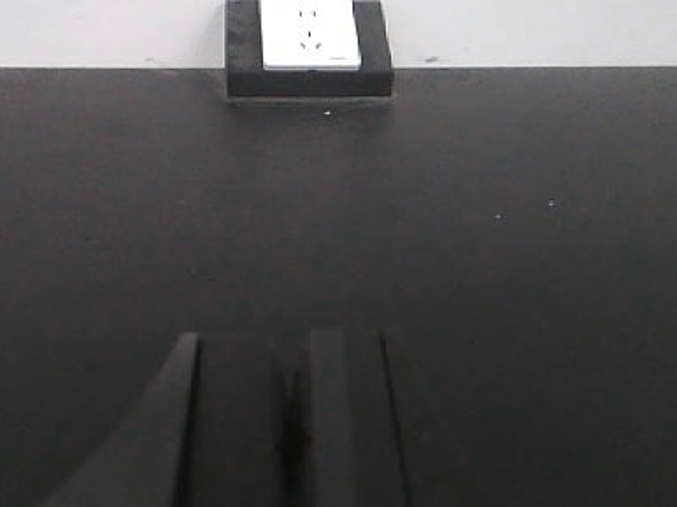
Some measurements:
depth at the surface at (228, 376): 11 centimeters
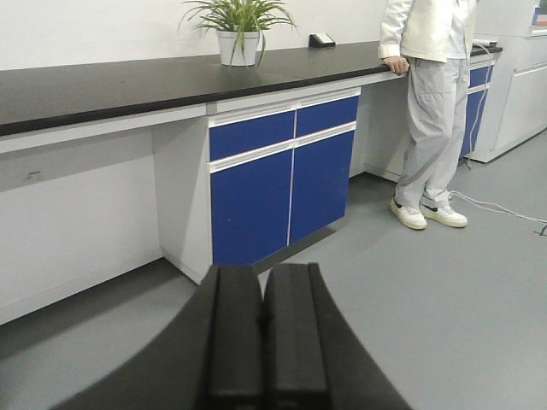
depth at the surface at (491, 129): 286 centimeters
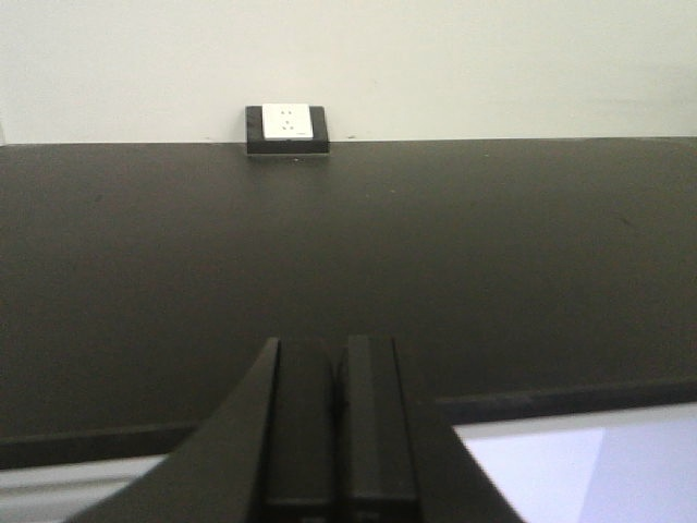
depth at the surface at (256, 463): 8 centimeters
